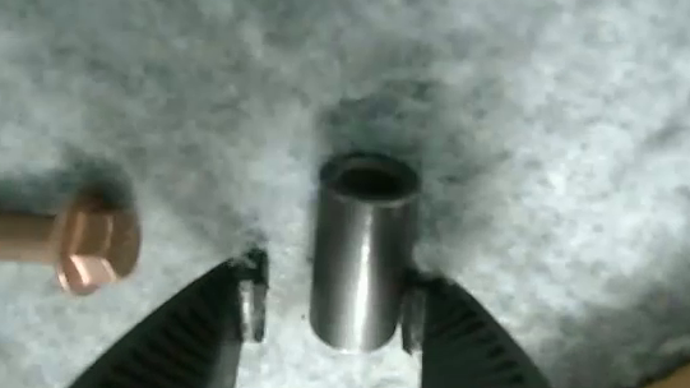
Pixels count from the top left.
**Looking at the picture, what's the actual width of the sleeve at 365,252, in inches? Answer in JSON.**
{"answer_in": 0.7}

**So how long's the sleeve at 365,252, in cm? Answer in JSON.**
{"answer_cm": 3.7}

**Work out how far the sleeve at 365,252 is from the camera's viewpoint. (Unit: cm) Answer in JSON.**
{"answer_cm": 9.4}

